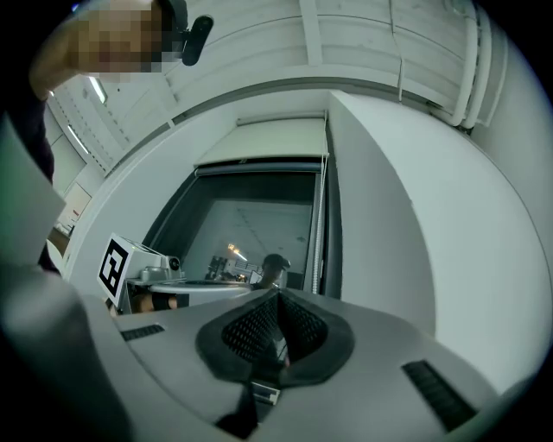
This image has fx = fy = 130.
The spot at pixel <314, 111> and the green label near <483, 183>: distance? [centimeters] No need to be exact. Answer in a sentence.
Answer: I don't see the green label anywhere in the frame.
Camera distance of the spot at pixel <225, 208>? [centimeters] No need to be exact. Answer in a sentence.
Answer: It's roughly 51 centimeters from the lens.
